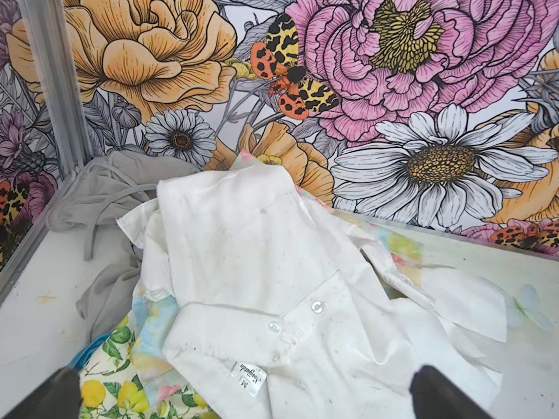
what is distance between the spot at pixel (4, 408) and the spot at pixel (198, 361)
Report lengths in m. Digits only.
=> 0.220
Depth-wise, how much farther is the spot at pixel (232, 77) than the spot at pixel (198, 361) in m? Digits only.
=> 0.167
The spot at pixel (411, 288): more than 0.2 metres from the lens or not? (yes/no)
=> yes
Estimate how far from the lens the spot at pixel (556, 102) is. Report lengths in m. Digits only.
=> 0.522
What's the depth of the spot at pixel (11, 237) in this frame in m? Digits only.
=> 0.485
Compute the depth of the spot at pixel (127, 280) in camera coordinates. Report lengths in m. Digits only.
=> 0.396
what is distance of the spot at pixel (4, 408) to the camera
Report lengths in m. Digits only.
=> 0.349
